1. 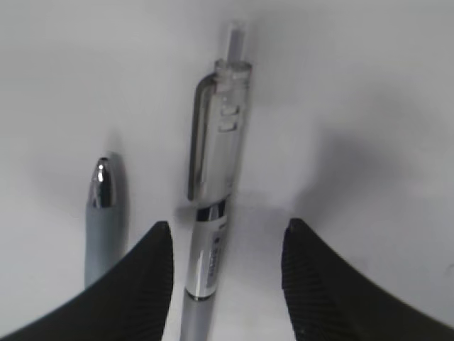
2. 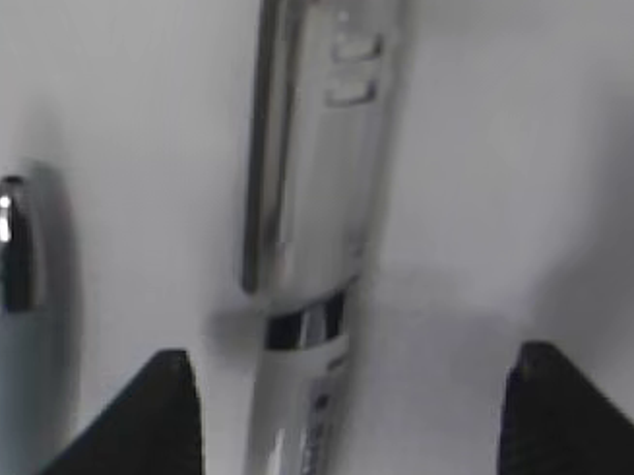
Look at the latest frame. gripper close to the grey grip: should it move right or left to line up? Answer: Left
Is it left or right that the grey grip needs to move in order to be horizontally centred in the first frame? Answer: Right
